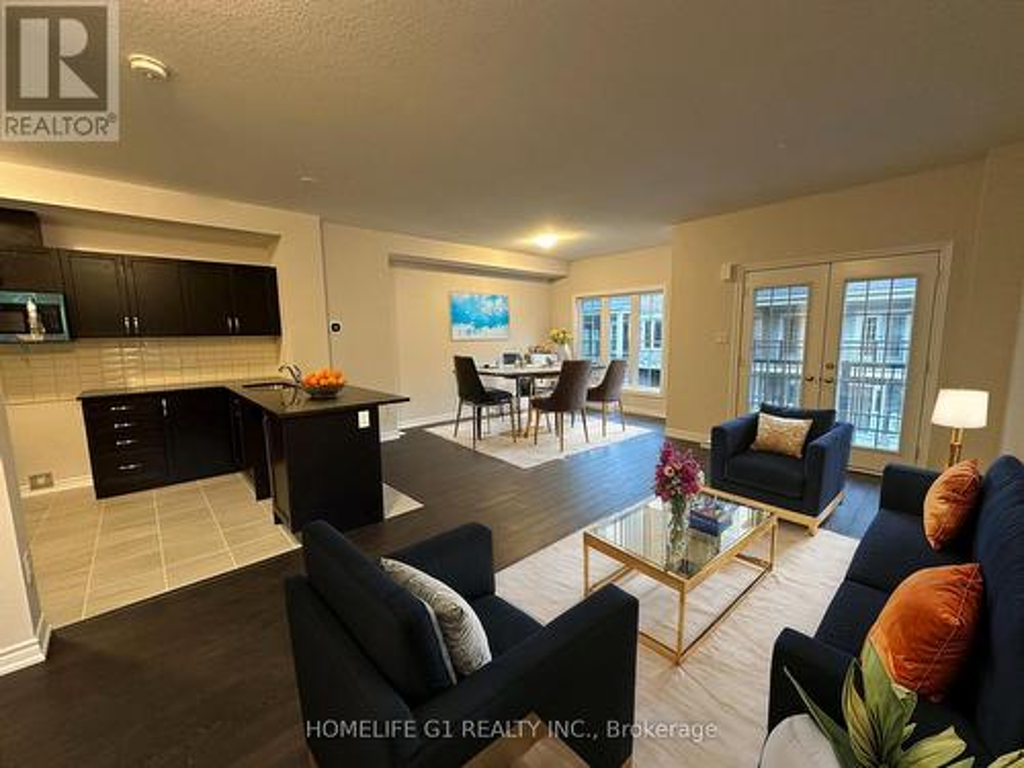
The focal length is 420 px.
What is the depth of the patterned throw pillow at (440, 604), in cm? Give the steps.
Opposite edges: (387, 557), (468, 675)
True size ~ 34.3 cm
Size in pixels = sqrt((468 - 387)**2 + (675 - 557)**2) = 143 px
Depth = focal length * true size / size in pixels = 420 * 34.3 / 143 = 100.7 cm
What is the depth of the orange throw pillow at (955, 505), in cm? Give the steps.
Opposite edges: (974, 460), (930, 547)
True size ~ 39.9 cm
Size in pixels = sqrt((974 - 930)**2 + (547 - 460)**2) = 97 px
Depth = focal length * true size / size in pixels = 420 * 39.9 / 97 = 172.8 cm
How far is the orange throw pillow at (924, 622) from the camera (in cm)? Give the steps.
Opposite edges: (971, 562), (905, 688)
True size ~ 34.3 cm
Size in pixels = sqrt((971 - 905)**2 + (688 - 562)**2) = 142 px
Depth = focal length * true size / size in pixels = 420 * 34.3 / 142 = 101.5 cm
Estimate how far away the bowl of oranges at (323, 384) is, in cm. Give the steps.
Opposite edges: (301, 382), (346, 382)
True size ~ 33.1 cm
Size in pixels = 346 - 301 = 45 px
Depth = focal length * true size / size in pixels = 420 * 33.1 / 45 = 308.9 cm
